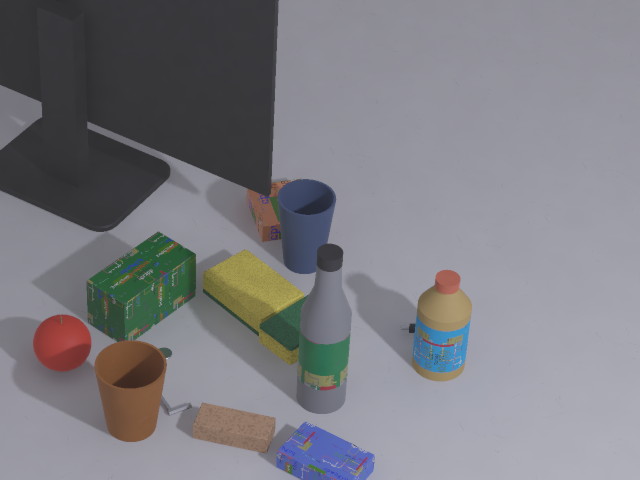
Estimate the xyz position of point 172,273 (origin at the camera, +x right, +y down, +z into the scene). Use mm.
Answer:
(-183, 41, 2595)

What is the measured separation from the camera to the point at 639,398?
8.400 feet

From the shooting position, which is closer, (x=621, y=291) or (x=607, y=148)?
(x=621, y=291)

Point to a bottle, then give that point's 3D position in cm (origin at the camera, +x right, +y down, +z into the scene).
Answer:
(324,337), at (0.5, 11.3, 243.3)

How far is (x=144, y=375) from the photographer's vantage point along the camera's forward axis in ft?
8.124

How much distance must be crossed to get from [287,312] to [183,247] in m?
0.155

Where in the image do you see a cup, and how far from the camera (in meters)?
[304,222], 2.637 meters

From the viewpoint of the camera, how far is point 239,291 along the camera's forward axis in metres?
2.624

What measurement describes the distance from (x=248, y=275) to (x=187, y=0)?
359mm

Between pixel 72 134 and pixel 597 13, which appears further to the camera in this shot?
pixel 597 13

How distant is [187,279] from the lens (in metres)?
2.630

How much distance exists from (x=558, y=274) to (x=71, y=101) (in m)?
0.671

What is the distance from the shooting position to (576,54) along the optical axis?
311.1cm

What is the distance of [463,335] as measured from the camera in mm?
2531

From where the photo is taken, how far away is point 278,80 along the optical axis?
119.17 inches

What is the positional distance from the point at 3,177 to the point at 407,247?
551mm

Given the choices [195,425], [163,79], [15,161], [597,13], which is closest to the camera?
[195,425]

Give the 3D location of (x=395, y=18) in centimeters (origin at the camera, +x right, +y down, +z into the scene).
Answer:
(11.4, -33.4, 316.1)

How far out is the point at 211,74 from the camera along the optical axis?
8.495ft
